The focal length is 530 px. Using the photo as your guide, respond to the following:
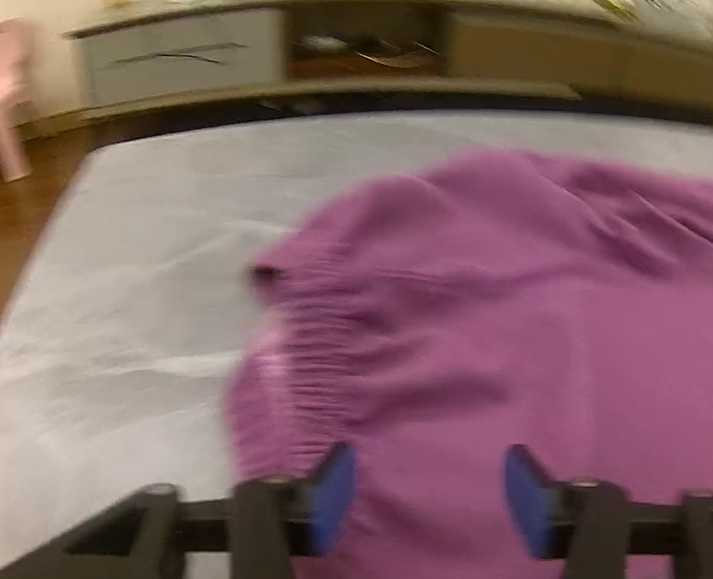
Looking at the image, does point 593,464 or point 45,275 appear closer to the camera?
point 593,464

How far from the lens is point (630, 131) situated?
1.898 ft

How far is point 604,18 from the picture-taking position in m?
1.39

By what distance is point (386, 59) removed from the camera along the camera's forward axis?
5.000 ft

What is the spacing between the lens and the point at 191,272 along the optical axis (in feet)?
1.23

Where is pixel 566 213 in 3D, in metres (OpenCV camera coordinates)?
(0.149, -0.057, 0.357)

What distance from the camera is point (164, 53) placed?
1.35m

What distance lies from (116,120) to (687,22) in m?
2.09

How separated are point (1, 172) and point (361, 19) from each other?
4.495 ft

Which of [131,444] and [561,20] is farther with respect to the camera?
[561,20]

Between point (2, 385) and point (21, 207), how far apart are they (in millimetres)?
1385

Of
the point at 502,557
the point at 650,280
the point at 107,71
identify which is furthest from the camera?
the point at 107,71

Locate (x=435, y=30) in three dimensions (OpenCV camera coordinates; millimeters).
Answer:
(222, -819, 1511)

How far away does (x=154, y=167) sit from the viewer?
507mm

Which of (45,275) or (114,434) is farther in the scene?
(45,275)

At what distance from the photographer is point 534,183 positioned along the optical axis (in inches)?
14.34

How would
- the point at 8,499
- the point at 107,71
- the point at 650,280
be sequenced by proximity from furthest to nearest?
the point at 107,71 → the point at 650,280 → the point at 8,499

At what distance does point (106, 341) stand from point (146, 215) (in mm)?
151

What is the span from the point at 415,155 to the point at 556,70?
4.059ft

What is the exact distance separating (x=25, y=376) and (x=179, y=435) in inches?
5.24

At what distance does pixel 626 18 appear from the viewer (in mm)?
1505

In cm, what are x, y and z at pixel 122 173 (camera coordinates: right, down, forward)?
(-24.4, -12.1, 50.3)

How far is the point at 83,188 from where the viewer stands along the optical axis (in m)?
0.49
